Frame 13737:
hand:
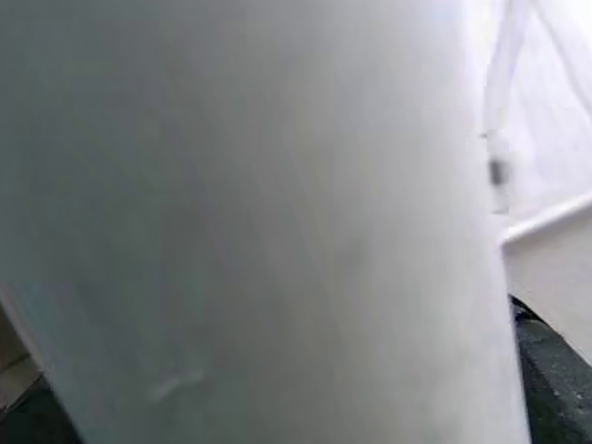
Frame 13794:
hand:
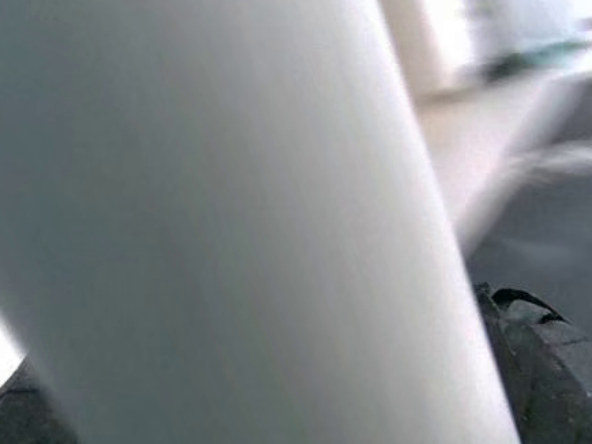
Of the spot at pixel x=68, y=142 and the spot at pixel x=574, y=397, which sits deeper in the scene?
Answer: the spot at pixel x=574, y=397
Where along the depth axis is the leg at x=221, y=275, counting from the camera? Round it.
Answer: ~2 inches
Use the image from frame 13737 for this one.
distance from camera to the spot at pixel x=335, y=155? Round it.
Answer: ~2 inches
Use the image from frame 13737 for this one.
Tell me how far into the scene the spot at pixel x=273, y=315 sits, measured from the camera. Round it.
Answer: ~2 inches
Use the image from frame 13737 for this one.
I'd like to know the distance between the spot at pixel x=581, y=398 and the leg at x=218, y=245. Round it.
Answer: ~2 inches
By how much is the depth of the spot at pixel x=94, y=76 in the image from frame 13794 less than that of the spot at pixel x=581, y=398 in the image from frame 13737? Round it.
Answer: 1 inch
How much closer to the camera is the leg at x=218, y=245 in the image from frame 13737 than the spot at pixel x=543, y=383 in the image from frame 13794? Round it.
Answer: 1 inch
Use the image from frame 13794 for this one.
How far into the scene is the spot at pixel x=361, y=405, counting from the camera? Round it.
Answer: ~2 inches
